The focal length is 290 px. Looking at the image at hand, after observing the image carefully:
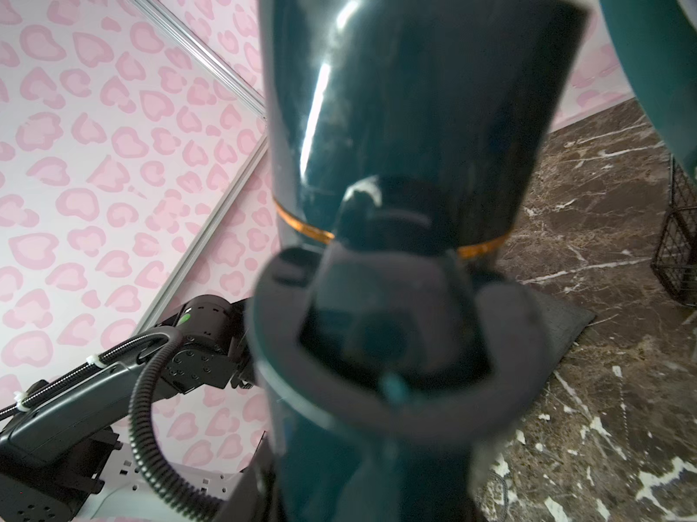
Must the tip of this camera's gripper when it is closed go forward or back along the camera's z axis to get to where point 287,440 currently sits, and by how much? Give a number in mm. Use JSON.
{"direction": "back", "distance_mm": 41}

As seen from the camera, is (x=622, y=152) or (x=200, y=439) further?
(x=200, y=439)

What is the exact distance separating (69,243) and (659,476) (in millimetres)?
957

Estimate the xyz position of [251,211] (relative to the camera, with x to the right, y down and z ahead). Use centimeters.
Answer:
(-27.5, -13.0, 82.4)

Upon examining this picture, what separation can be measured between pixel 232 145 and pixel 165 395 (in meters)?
0.682

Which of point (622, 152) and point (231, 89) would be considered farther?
point (231, 89)

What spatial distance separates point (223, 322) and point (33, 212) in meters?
0.609

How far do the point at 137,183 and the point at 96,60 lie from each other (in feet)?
0.881

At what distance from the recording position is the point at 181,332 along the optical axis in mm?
279

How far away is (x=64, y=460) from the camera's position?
12.65 inches

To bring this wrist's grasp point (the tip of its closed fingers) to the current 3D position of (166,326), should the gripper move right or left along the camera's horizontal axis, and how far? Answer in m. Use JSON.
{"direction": "left", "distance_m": 0.188}

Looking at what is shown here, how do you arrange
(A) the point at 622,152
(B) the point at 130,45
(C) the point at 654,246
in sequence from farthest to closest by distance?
(B) the point at 130,45
(A) the point at 622,152
(C) the point at 654,246

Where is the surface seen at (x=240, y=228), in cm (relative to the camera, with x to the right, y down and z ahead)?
(-30.0, -8.3, 80.6)

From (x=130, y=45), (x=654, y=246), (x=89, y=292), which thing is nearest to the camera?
(x=654, y=246)

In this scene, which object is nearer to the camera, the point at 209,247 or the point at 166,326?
the point at 166,326

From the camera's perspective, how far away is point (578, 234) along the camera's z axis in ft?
1.358

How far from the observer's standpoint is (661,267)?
0.318 meters

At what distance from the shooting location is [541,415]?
0.340m

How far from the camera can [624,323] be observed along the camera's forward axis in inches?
12.78

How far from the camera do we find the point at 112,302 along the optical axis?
643mm

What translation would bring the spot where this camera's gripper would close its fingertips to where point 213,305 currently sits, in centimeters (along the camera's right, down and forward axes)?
(-14.6, -0.6, 22.1)

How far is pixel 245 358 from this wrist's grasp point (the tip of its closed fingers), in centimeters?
23.2

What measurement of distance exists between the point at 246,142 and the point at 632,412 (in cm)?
90.4

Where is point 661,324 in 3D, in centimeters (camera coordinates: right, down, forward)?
(32.0, 6.1, 30.2)

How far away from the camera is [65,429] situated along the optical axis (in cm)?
29.0

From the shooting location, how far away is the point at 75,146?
0.632m

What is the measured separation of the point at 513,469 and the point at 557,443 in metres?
0.055
